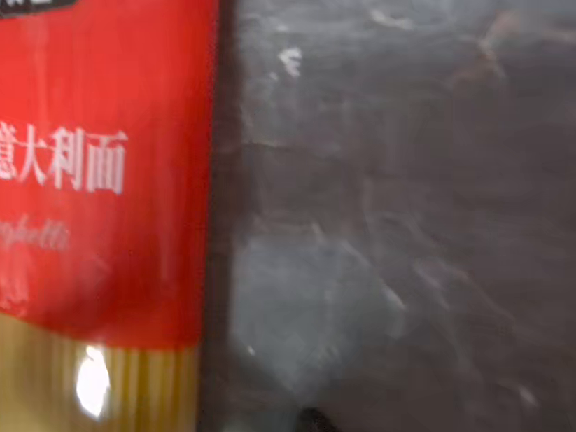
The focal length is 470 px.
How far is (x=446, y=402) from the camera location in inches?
3.85

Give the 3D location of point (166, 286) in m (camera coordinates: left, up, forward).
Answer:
(0.025, -0.014, 0.095)

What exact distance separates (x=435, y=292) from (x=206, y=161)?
0.153ft

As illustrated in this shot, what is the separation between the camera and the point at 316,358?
105mm

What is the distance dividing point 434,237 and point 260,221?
32 millimetres

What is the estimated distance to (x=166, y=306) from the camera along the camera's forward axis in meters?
0.095

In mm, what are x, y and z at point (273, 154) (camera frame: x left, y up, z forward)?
(4, 12, 105)

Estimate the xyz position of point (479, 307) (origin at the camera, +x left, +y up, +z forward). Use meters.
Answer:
(-0.029, -0.013, 0.094)

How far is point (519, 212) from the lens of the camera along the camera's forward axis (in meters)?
0.091

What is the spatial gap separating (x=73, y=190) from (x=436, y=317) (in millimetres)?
71

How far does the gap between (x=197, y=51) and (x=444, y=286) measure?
5.9 cm

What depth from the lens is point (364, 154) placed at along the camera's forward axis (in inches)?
3.86

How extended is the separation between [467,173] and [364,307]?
1.14 inches

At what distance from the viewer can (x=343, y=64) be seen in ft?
0.321

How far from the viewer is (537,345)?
0.092 m

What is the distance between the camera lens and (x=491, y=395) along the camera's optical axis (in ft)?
0.312

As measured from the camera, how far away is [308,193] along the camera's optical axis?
0.337 feet
